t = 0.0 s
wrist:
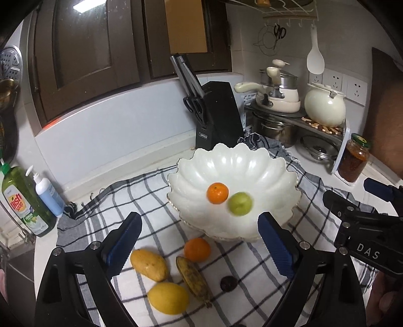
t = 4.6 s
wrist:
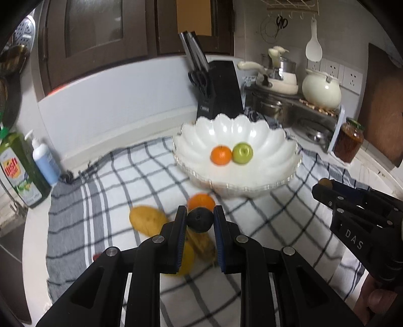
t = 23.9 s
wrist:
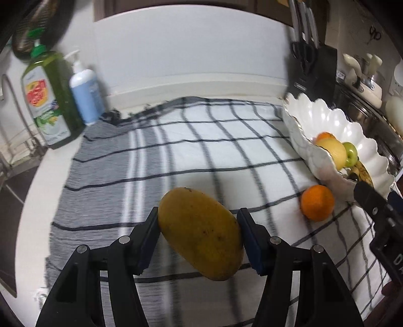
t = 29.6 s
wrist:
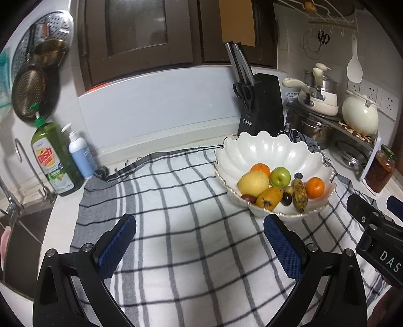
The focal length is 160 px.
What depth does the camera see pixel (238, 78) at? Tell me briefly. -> The camera sees pixel (238, 78) at a depth of 40.3 cm.
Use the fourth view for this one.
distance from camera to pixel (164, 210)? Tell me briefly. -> Pixel (164, 210) lies at roughly 31.3 cm from the camera.
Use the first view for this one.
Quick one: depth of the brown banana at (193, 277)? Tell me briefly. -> Along the camera's viewing axis, the brown banana at (193, 277) is 20.2 cm out.
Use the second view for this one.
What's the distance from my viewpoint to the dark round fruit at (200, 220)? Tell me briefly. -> The dark round fruit at (200, 220) sits 11.7 cm from the camera.
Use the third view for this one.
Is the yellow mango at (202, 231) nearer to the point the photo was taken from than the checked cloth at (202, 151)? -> Yep
